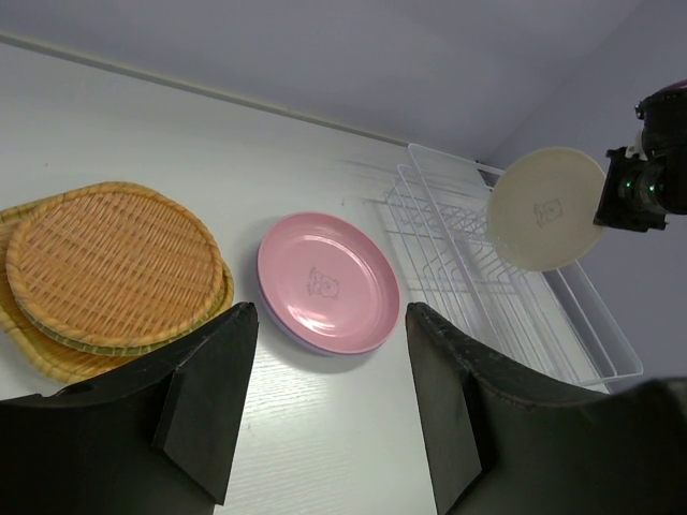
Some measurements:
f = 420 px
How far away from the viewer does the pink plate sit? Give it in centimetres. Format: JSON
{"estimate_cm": 55.0}
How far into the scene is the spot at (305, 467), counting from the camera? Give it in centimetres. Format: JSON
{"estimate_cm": 39.8}
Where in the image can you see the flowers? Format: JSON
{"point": null}
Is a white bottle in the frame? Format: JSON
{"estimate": false}
